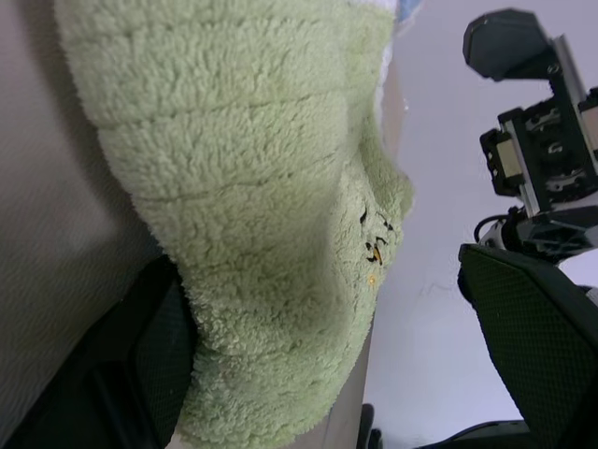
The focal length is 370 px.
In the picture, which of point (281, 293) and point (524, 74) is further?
point (524, 74)

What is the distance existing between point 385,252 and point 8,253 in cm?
12.7

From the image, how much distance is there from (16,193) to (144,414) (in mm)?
45

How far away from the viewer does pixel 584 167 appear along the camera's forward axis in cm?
15.7

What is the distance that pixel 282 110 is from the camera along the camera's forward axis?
6.8 centimetres

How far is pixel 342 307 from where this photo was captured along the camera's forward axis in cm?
9.7

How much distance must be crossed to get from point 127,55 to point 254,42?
2.1cm

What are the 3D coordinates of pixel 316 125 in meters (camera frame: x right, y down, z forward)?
(0.003, -0.020, 0.075)

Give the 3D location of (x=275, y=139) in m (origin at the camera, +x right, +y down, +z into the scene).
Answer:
(-0.004, -0.016, 0.068)

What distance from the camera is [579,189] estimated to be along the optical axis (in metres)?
0.160

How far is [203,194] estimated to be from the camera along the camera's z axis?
0.213 feet

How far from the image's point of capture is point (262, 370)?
80mm

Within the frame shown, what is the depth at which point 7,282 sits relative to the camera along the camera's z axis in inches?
2.57

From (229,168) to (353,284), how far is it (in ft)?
0.225

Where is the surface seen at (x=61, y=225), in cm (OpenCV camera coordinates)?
(-4.7, 0.0, 7.2)

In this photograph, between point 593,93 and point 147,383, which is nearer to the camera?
point 147,383

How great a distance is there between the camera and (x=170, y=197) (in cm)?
6.4

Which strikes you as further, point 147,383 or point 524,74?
point 524,74

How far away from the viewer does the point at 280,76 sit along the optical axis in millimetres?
67

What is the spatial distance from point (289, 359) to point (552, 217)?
0.500ft

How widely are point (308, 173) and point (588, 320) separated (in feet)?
0.183
